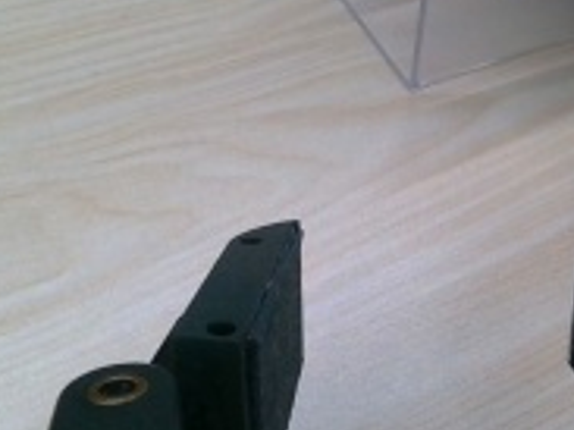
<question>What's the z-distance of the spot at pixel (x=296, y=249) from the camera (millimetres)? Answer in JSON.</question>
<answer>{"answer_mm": 111}</answer>
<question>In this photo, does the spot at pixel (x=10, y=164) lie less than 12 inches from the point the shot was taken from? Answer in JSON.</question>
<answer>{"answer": true}</answer>
